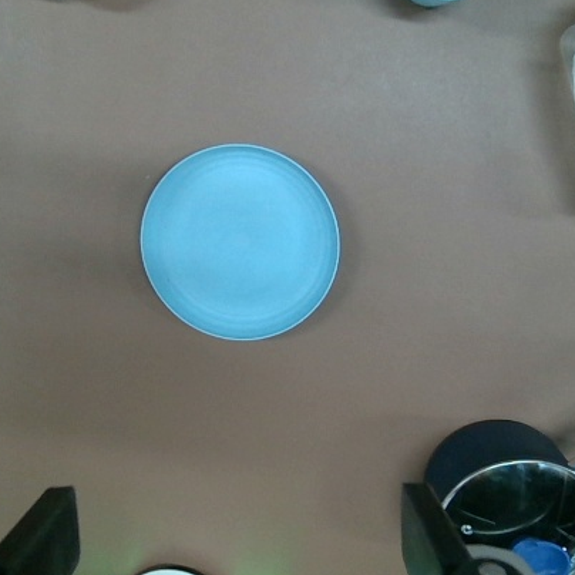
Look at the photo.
Which way, and how far, should the hand shift sideways to be centered on the blue plate seen at [241, 241]? A rough figure will do.
Answer:
Maybe 23 mm to the left.
Looking at this photo, what's the depth of the blue plate seen at [241, 241]? A rough figure will do.
Answer:
I'd say 572 mm.
